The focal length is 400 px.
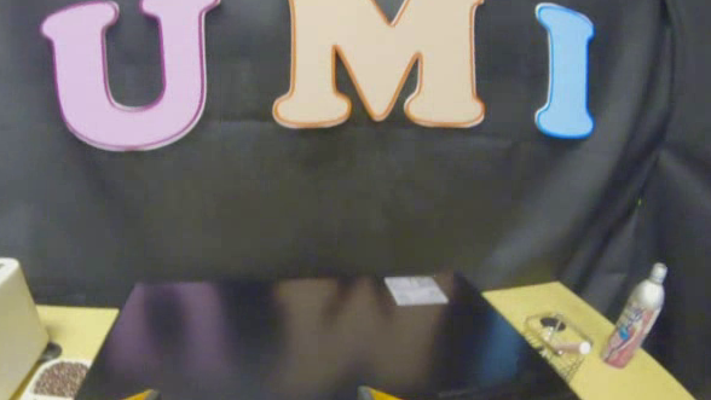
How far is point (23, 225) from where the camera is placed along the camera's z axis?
19.95 inches

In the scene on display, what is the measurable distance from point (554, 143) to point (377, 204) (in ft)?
1.25

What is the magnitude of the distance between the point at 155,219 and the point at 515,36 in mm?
719

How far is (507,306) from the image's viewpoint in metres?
0.69

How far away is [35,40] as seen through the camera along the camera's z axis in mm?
440

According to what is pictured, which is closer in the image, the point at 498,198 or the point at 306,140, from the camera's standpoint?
the point at 306,140

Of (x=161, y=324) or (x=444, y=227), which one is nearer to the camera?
(x=161, y=324)

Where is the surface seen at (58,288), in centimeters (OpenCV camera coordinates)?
(-52.7, 17.3, 54.9)

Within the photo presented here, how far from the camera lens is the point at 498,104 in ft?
2.11

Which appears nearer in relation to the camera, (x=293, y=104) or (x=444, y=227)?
(x=293, y=104)

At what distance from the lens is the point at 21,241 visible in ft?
1.68

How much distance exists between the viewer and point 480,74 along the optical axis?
2.038 feet

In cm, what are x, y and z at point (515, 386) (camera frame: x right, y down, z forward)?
(11.1, 13.0, 21.4)

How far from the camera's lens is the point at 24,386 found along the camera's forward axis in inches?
12.30

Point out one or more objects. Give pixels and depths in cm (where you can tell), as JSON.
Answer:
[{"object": "toaster oven", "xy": [321, 361], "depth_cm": 23.1}, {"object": "bottle", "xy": [635, 316]}]

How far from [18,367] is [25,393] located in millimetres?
45

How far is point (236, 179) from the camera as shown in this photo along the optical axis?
588mm

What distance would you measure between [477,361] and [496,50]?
586mm
